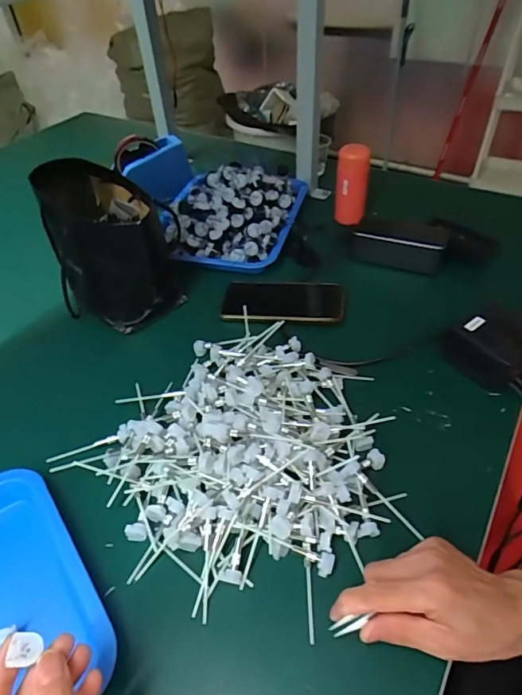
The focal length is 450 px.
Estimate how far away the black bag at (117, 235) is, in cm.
59.9
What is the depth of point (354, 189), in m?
0.707
